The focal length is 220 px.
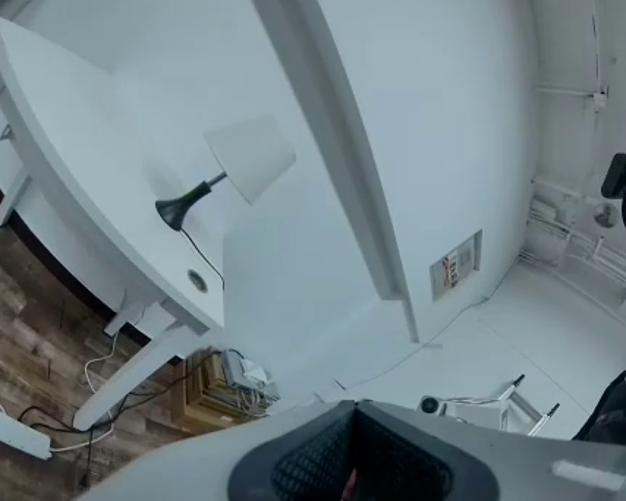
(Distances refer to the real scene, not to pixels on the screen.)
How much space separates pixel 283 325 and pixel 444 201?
3.882ft

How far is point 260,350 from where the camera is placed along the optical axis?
126.4 centimetres

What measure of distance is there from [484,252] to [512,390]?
114.0 centimetres

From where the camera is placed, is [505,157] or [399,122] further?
[505,157]

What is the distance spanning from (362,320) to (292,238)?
786 millimetres

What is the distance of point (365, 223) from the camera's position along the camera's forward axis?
117.1 centimetres

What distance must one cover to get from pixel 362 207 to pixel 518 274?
6.839 feet

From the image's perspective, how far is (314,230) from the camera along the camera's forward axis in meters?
1.10

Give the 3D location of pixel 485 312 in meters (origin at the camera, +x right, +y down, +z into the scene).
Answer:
(1.651, 0.548, 1.672)

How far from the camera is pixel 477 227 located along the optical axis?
1.34 m

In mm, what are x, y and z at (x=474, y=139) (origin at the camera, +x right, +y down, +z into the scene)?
(867, -672, 1025)

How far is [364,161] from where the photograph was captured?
97.1cm

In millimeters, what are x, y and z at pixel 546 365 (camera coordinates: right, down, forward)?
(1915, 879, 1057)

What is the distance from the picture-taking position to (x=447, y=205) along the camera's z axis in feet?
3.78

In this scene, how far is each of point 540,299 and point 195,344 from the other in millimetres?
2915

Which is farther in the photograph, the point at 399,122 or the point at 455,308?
the point at 455,308

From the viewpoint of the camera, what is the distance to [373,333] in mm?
1528

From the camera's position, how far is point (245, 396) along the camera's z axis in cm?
101.2

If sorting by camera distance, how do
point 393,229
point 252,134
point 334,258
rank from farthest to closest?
point 334,258 > point 393,229 > point 252,134

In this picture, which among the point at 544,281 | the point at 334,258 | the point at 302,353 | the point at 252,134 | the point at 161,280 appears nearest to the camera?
the point at 161,280

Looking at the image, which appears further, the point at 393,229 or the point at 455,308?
the point at 455,308

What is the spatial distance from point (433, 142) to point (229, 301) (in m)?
1.27

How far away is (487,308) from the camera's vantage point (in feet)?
5.57
